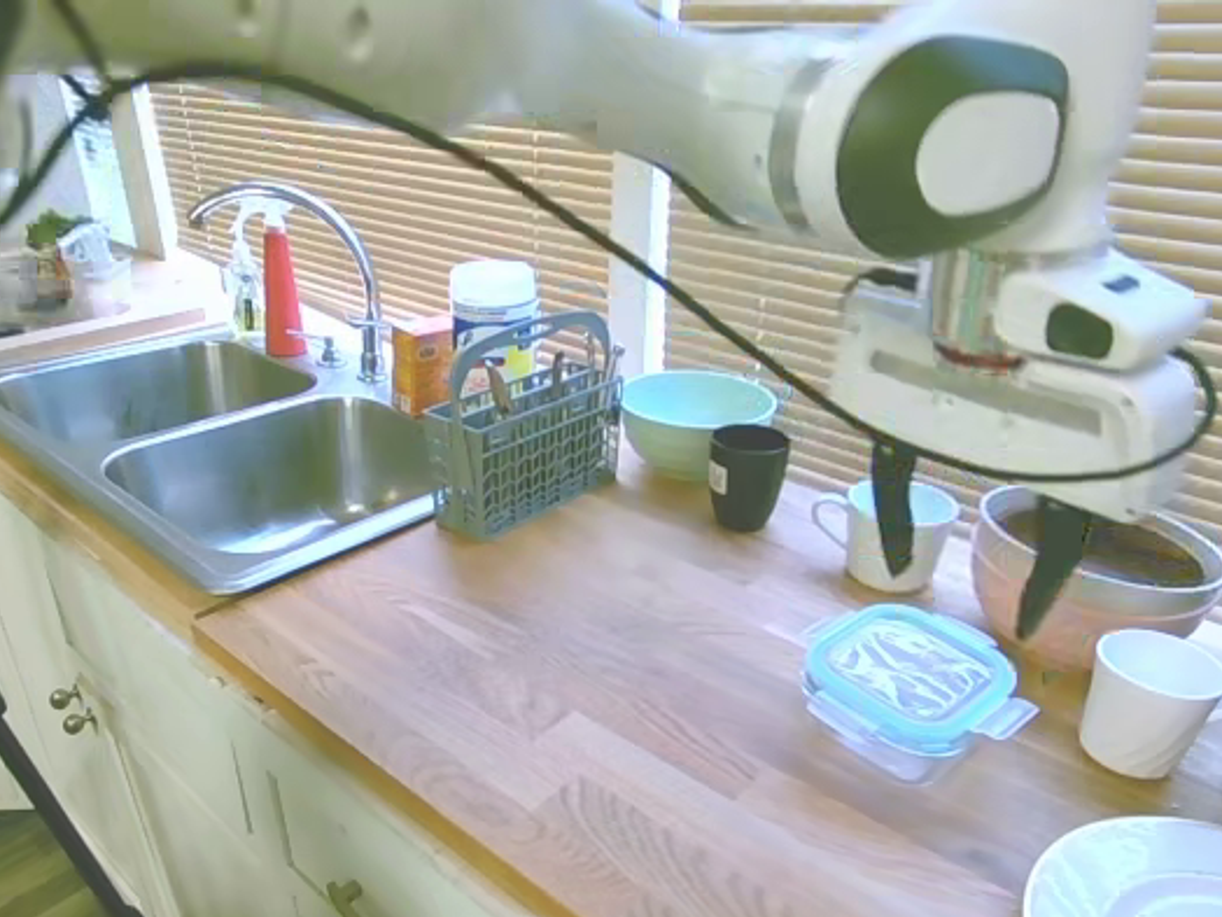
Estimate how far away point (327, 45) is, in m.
0.267
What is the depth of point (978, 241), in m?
0.441
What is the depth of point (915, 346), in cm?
50.9
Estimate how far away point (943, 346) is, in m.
0.483
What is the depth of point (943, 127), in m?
0.351
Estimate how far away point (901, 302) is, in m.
0.523
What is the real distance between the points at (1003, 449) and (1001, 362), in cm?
5.0
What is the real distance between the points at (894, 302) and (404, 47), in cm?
34.9
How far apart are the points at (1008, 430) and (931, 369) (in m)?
0.056
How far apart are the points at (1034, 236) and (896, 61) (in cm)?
11.9
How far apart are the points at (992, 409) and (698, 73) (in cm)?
22.8
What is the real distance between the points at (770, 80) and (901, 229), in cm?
9.4
